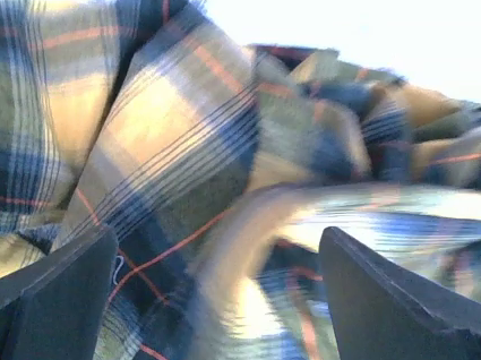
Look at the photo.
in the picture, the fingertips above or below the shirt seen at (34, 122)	Below
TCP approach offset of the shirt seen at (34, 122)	8.8 centimeters
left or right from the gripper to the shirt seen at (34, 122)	Left
